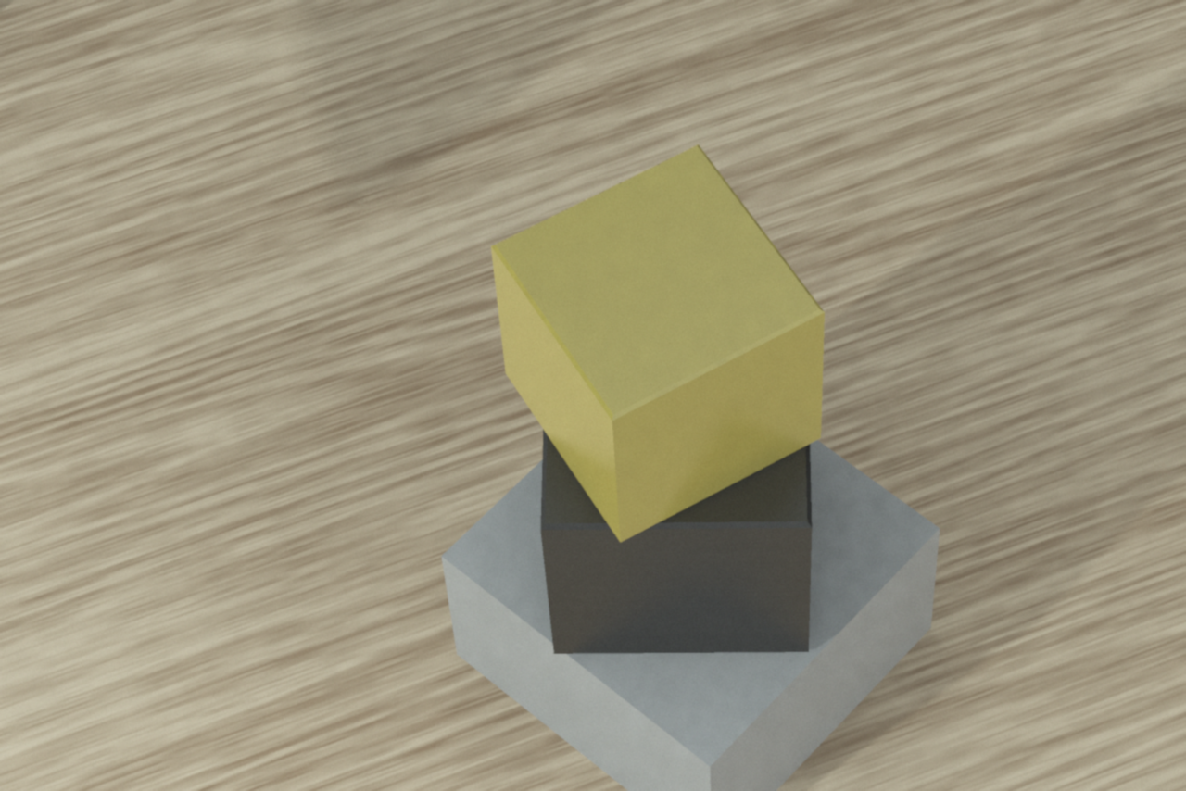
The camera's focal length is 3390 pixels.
Comparing how far the surface at 726,54 and the cube @ 661,341 are from the camera, the nearer is the cube @ 661,341.
In camera coordinates, the surface at 524,457 has a depth of six hundred thirty-six millimetres.
The distance of the surface at 726,54 from the cube @ 661,341 is about one hundred eighty-seven millimetres.
The distance between the lens and the surface at 403,117 is six hundred eighty millimetres.
The surface at 930,536 is at a depth of five hundred eighty-one millimetres.
Of the two, the surface at 697,487 and the surface at 1172,552, the one nearest the camera is the surface at 697,487.
